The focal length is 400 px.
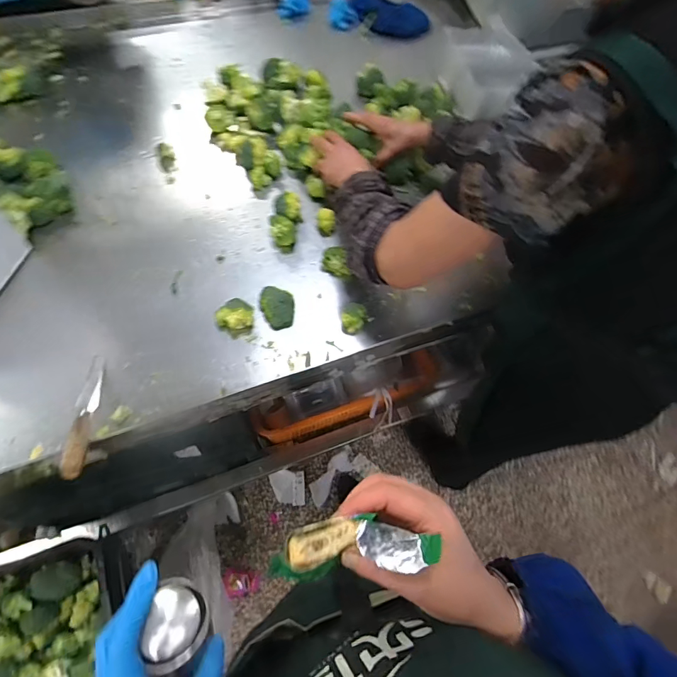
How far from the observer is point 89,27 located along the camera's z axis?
3.467ft

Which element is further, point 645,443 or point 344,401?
point 645,443

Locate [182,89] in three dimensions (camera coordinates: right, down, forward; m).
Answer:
(-0.380, -0.607, 0.976)

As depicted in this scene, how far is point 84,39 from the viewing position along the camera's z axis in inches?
41.13

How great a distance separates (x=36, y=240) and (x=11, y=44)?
67.3cm

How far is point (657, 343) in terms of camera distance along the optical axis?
498 mm

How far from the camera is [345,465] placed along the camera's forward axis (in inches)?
55.90

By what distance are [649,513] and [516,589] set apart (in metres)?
1.461

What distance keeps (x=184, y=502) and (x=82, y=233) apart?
35.12 inches

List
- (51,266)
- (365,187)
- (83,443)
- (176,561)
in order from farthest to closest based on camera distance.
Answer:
1. (176,561)
2. (51,266)
3. (365,187)
4. (83,443)

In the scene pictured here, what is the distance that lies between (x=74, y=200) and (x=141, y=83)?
41.1 cm

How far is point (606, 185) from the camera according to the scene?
387 mm

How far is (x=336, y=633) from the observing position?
0.390 m

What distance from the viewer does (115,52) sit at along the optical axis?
1.041m

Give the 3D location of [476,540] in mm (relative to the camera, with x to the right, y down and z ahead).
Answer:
(457, 669, 1342)

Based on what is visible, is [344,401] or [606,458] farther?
[606,458]

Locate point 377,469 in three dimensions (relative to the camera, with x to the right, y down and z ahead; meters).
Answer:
(0.135, 0.462, 1.420)

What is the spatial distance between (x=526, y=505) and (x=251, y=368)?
1212 mm

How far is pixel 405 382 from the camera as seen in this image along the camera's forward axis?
1.301m

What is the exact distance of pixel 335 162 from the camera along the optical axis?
746mm

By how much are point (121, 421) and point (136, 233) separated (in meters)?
0.369

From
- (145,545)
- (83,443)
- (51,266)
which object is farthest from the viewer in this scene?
(145,545)
